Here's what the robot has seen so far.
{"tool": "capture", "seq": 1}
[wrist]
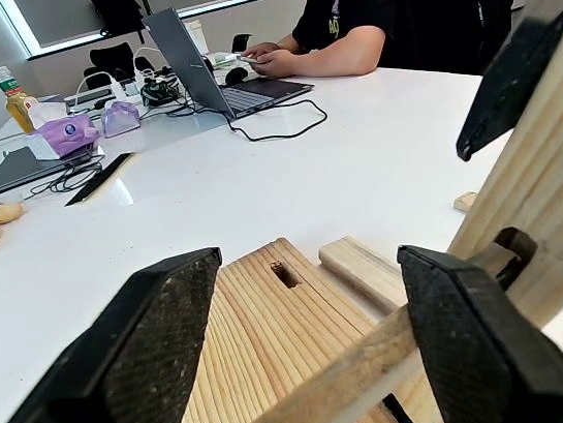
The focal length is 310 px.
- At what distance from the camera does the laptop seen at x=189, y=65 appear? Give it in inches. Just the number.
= 31.8
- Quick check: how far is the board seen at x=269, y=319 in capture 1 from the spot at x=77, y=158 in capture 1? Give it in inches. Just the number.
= 28.0
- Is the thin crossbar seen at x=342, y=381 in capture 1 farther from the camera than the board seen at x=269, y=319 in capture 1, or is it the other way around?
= board
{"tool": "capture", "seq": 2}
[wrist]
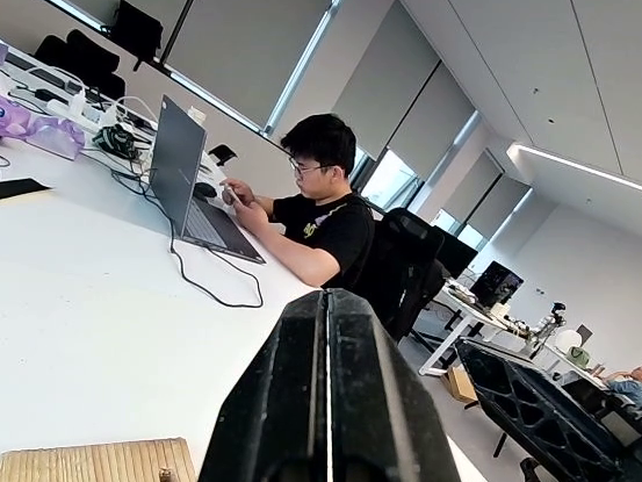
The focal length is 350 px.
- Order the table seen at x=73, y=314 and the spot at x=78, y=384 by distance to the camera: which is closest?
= spot at x=78, y=384
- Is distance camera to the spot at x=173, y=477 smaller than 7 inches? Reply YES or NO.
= NO
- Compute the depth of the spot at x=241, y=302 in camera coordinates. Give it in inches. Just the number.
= 23.5
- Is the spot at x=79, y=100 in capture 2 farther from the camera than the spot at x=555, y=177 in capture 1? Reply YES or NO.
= YES
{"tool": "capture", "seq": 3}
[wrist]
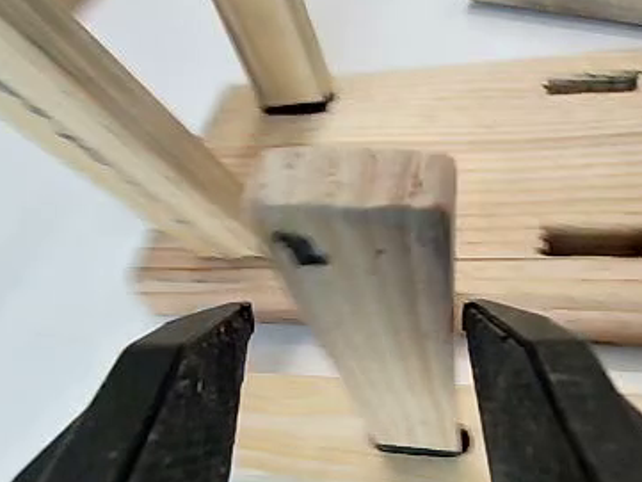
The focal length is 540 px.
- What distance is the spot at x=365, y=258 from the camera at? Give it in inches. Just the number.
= 3.3
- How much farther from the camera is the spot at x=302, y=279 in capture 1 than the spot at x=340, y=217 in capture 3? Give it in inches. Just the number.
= 7.1
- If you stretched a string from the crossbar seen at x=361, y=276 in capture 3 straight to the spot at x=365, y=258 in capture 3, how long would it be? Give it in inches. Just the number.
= 0.2
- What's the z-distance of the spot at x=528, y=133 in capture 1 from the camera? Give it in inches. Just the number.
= 3.2
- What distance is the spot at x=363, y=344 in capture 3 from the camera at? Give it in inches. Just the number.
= 4.0
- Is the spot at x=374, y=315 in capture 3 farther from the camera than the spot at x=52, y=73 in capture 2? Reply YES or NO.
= NO
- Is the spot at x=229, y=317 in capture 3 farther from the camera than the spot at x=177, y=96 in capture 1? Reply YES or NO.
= NO
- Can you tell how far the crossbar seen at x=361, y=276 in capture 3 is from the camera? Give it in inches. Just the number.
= 3.4
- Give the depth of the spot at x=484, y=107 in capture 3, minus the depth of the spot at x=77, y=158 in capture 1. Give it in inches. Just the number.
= -20.4
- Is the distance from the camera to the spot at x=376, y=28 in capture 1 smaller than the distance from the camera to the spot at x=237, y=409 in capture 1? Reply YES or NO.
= NO
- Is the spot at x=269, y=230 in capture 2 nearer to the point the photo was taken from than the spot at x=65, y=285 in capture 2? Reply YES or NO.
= NO
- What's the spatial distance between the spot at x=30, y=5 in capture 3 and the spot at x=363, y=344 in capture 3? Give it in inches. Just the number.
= 4.5
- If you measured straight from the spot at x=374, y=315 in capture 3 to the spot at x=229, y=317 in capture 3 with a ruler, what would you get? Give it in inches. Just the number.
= 1.0
